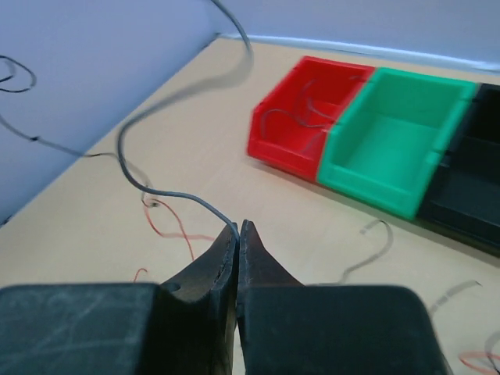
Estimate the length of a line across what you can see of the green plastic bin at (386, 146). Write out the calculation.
True size ≈ 12.2 cm
Edge pixels: (347, 108), (442, 155)
Apparent size = √((442 - 347)² + (155 - 108)²) = 106 px
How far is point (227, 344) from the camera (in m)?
0.07
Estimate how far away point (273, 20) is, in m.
0.69
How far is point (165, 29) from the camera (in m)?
0.72
